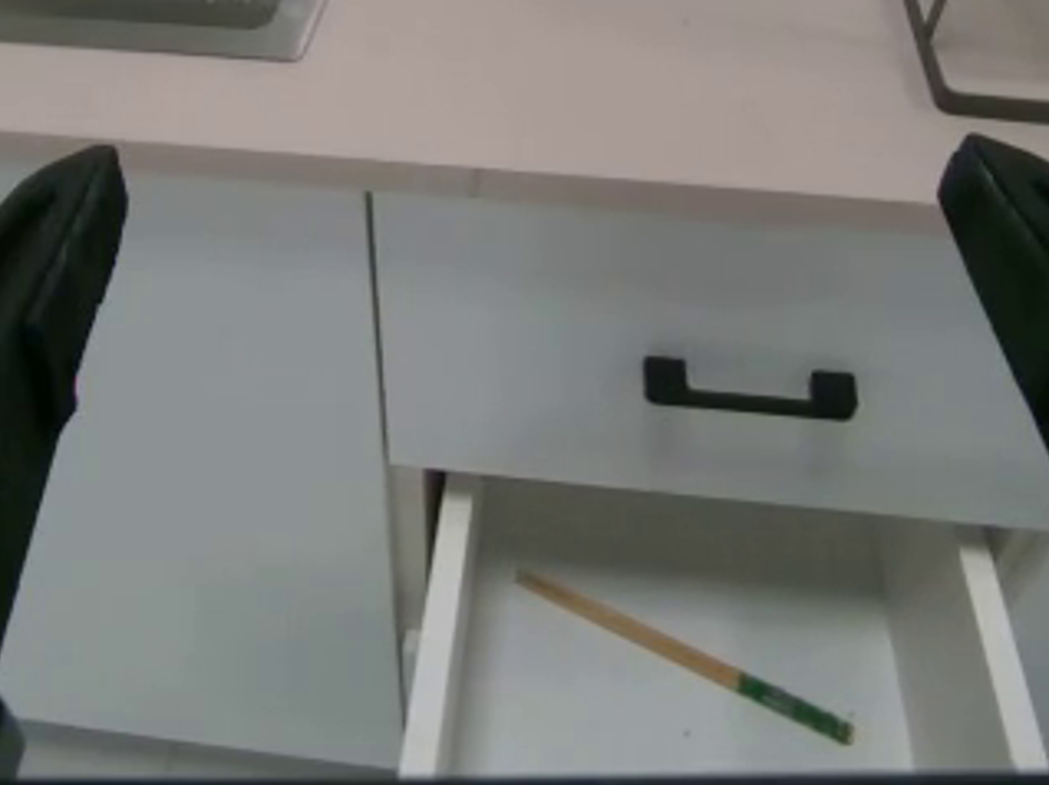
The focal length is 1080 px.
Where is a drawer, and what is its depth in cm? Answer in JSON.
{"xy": [832, 598], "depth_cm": 74.2}
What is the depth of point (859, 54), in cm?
51.3
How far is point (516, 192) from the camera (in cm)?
44.8
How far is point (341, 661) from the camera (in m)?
0.759
